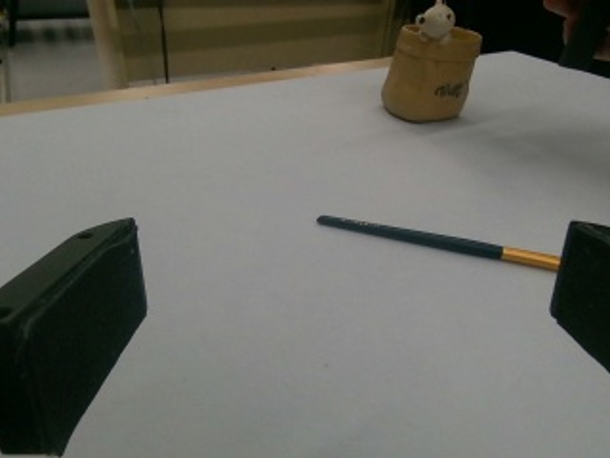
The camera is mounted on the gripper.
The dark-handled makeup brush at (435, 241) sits 24.6cm from the camera.
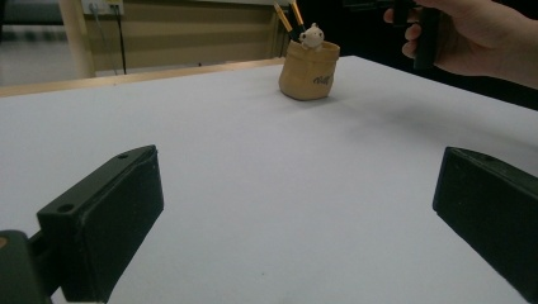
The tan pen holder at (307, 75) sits 39.6cm from the camera.
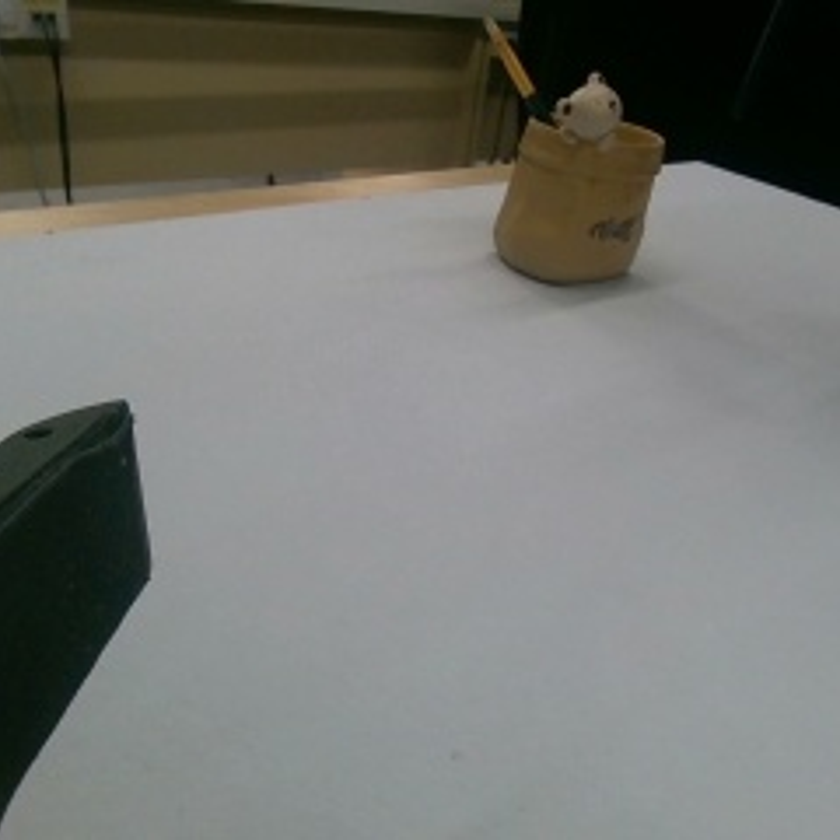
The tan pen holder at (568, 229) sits 40.1cm from the camera.
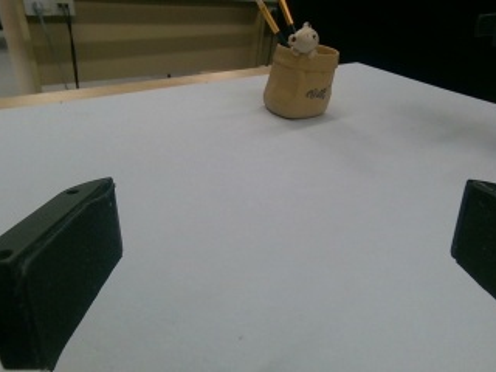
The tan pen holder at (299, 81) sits 38.7cm from the camera.
